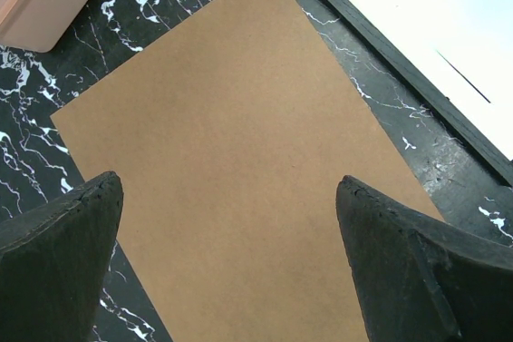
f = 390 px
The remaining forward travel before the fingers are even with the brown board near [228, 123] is 191 millimetres.
